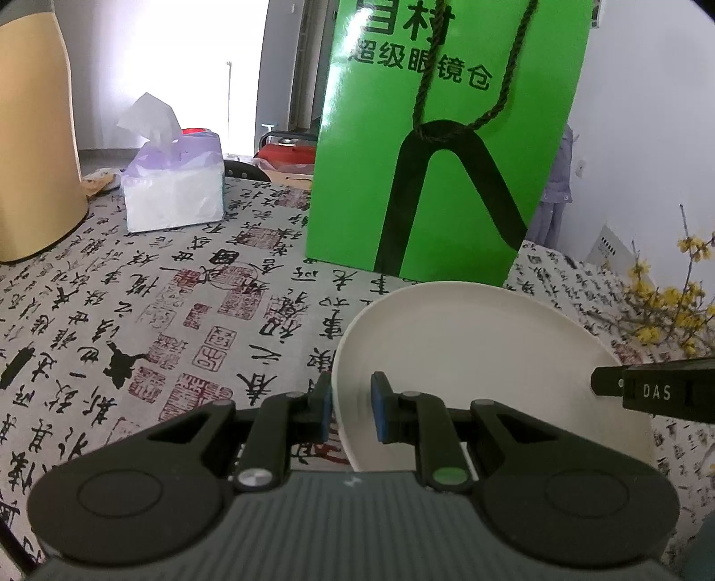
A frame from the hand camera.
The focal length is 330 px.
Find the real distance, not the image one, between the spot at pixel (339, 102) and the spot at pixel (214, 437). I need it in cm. I'd say 22.5 centimetres.
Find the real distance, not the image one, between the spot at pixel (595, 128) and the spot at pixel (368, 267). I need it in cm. I'd say 182.6 centimetres.
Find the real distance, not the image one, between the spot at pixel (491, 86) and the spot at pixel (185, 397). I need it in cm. I'd say 28.6 centimetres.
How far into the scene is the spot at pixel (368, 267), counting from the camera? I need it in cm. About 29.4 centimetres from the camera.
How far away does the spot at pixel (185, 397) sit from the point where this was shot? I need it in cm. Estimated at 17.3 centimetres.
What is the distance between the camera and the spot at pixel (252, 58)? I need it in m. 1.977 metres from the camera.
